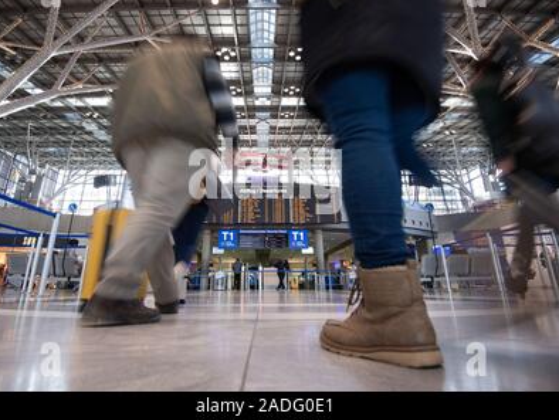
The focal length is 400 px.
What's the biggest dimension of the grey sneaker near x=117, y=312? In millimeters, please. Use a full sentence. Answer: Along its longest axis, the grey sneaker near x=117, y=312 measures 279 mm.
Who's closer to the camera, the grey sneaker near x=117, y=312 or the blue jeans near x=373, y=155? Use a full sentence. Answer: Comparing the grey sneaker near x=117, y=312 with the blue jeans near x=373, y=155, the nearer to the camera is the blue jeans.
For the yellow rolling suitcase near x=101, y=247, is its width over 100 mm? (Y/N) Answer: Y
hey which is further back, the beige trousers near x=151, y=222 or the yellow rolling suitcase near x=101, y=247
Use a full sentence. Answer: Comparing the beige trousers near x=151, y=222 with the yellow rolling suitcase near x=101, y=247, the object at greater depth is the yellow rolling suitcase.
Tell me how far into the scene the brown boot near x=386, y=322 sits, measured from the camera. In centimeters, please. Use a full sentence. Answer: The camera sees the brown boot near x=386, y=322 at a depth of 89.9 cm.
